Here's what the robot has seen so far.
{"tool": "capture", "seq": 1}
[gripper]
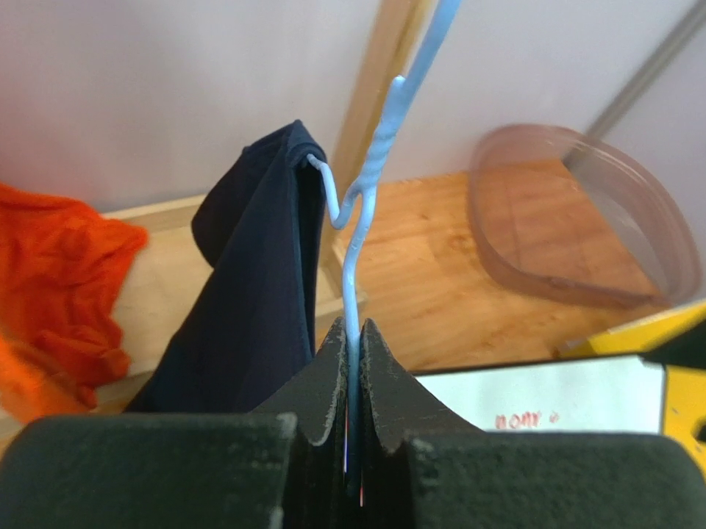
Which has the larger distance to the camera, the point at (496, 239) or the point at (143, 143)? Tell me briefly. The point at (496, 239).
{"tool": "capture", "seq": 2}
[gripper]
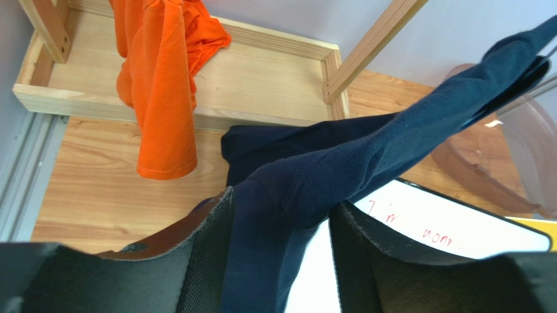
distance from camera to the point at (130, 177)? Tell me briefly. Roughly 18.2 inches from the viewpoint.
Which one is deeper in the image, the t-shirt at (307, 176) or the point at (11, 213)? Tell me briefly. The point at (11, 213) is the farther one.
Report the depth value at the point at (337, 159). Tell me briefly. That's 5.0 inches.
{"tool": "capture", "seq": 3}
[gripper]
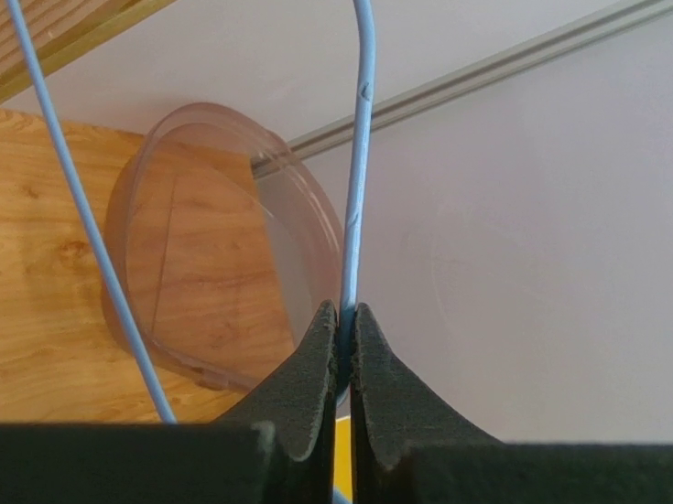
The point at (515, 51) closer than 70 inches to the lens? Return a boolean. true
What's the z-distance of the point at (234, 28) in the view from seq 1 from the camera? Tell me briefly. I'd estimate 20.3 inches.
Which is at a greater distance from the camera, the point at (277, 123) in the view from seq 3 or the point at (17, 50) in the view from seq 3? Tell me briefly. The point at (277, 123) in the view from seq 3 is more distant.
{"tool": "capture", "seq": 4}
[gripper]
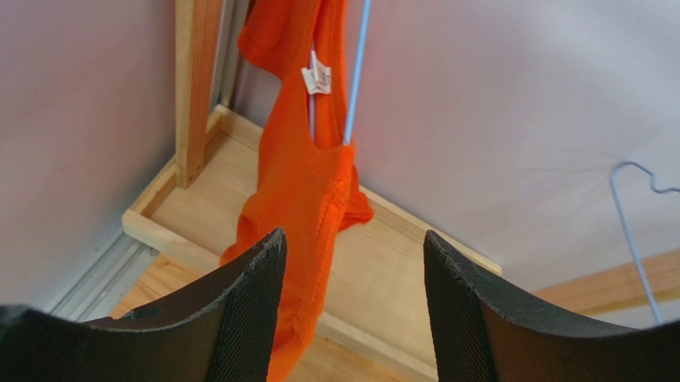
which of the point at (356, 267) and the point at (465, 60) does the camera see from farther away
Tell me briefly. My answer is the point at (356, 267).
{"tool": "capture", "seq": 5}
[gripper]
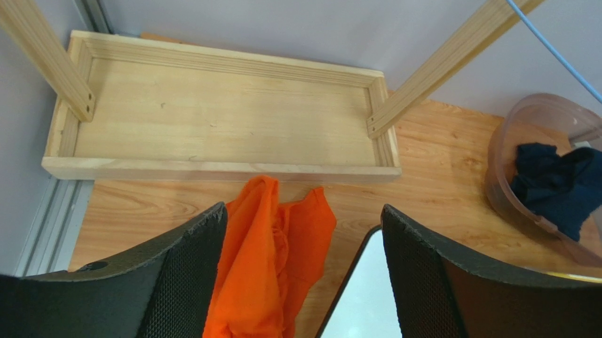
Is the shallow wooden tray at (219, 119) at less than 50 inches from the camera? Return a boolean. true
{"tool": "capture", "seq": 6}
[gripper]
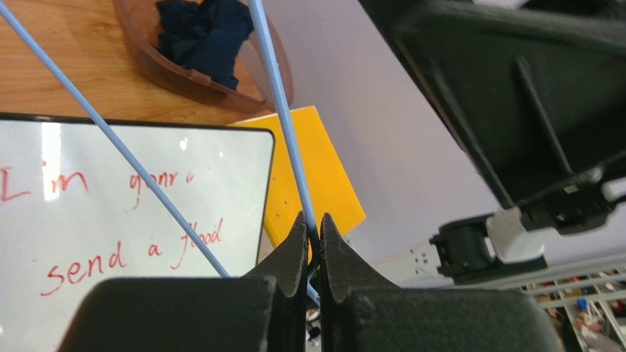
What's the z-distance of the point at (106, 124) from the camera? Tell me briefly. I'd say 11.5 inches.
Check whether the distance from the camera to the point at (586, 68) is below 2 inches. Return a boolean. false
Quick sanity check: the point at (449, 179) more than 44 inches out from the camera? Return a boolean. false
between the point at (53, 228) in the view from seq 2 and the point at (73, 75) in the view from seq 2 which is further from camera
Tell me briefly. The point at (73, 75) in the view from seq 2 is further.
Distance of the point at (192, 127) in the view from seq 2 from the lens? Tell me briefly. I'd estimate 11.2 inches.
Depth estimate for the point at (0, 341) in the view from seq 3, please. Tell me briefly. 21.1 inches.
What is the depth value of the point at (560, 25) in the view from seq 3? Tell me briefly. Depth: 29.4 inches.
